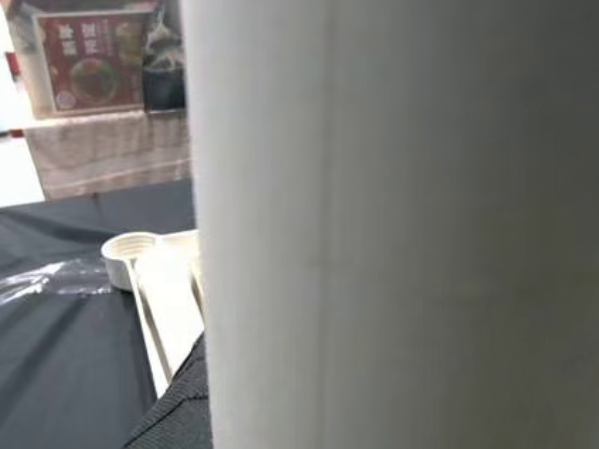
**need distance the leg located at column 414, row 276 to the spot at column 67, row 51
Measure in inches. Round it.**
49 inches

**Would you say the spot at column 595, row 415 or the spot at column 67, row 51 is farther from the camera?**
the spot at column 67, row 51

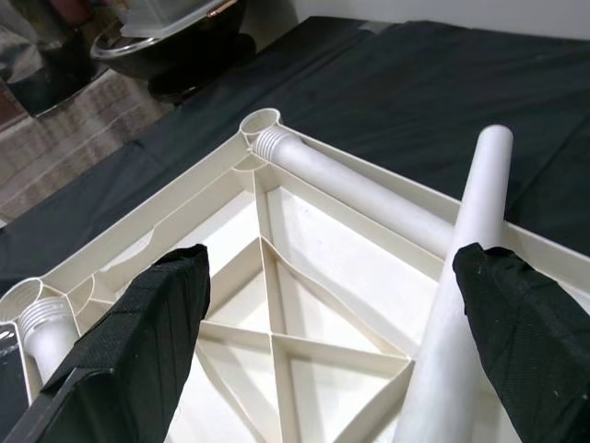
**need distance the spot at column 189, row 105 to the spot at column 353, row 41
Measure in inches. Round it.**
11 inches

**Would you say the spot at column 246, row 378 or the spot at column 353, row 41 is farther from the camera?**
the spot at column 353, row 41

